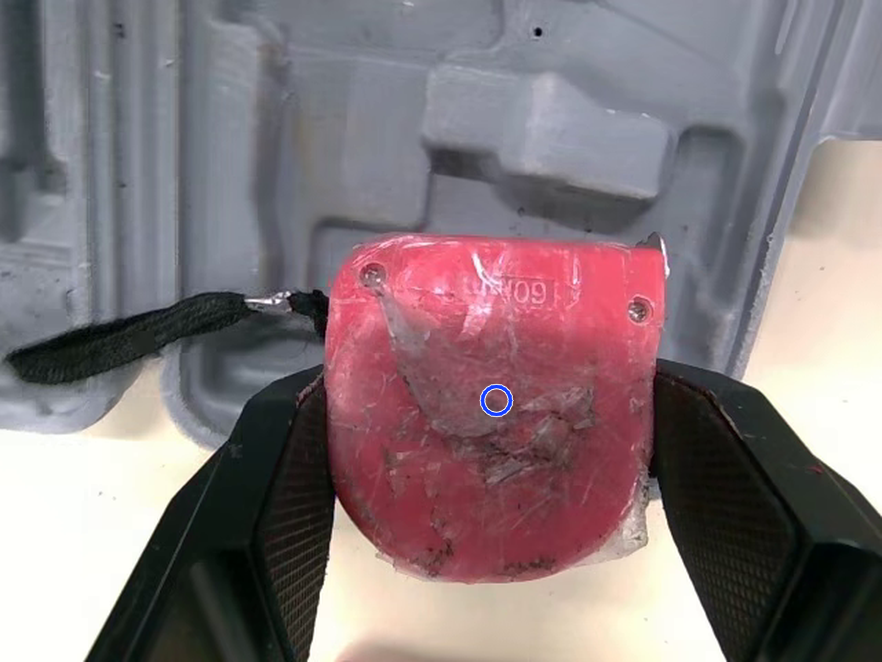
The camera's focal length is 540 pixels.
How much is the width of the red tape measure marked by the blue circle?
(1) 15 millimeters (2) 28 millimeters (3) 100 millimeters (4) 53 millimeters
(4)
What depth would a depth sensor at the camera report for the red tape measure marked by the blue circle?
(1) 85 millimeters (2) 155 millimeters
(1)
